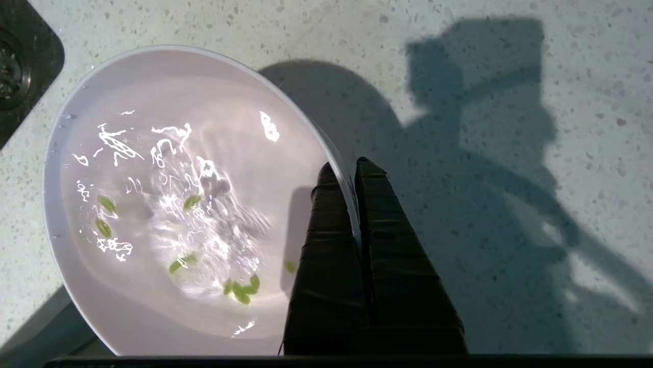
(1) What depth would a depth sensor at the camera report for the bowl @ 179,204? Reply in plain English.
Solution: The bowl @ 179,204 sits 15.5 cm from the camera.
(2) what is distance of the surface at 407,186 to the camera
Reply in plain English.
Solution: In camera coordinates, the surface at 407,186 has a depth of 16.7 cm.
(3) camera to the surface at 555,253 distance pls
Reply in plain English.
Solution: From where the picture was taken, the surface at 555,253 is about 15.9 cm away.
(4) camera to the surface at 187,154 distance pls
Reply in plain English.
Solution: From the viewpoint of this photo, the surface at 187,154 is 15.1 cm away.
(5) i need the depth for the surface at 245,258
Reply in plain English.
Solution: The surface at 245,258 has a depth from the camera of 15.5 cm.
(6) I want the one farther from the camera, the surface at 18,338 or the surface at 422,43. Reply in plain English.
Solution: Between the surface at 18,338 and the surface at 422,43, the greater distance from the camera belongs to the surface at 18,338.
